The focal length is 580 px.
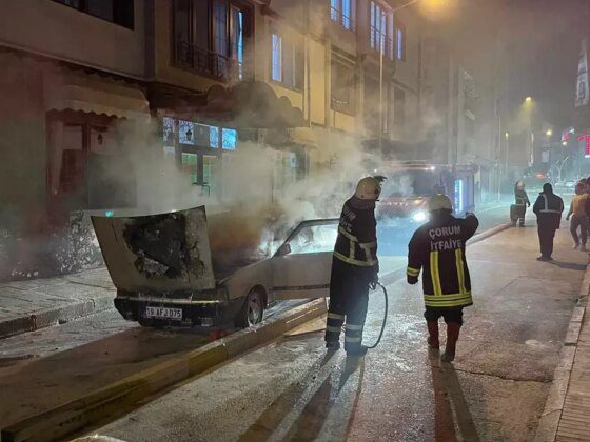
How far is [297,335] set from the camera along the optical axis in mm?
6628

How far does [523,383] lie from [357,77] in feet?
62.0

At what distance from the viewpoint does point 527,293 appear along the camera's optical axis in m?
9.04

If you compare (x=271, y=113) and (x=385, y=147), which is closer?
(x=271, y=113)

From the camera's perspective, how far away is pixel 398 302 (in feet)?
27.6

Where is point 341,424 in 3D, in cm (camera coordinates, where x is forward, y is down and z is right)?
(415, 144, 33)

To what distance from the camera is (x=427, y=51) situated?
1249 inches

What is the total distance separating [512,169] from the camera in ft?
225

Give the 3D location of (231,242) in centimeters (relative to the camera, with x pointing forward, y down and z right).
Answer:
(756, 28, -83)

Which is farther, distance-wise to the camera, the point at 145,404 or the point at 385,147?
the point at 385,147

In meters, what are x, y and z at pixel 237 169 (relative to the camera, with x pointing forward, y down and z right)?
(15.60, -1.37, -1.54)

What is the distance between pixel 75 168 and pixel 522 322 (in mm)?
7938

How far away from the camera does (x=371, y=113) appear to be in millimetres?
24002

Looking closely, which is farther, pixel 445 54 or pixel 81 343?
pixel 445 54

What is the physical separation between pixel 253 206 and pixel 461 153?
3070 centimetres

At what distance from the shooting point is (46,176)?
32.9 feet

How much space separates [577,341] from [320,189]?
1194 centimetres

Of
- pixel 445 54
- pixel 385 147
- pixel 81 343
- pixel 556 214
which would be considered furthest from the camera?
pixel 445 54

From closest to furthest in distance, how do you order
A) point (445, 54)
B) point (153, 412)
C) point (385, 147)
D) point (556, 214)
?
point (153, 412) → point (556, 214) → point (385, 147) → point (445, 54)

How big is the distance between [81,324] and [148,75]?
20.8 feet

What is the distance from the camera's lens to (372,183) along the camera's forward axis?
18.5 ft

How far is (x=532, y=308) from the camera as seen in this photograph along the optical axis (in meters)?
7.97

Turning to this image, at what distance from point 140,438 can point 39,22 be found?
27.1 ft
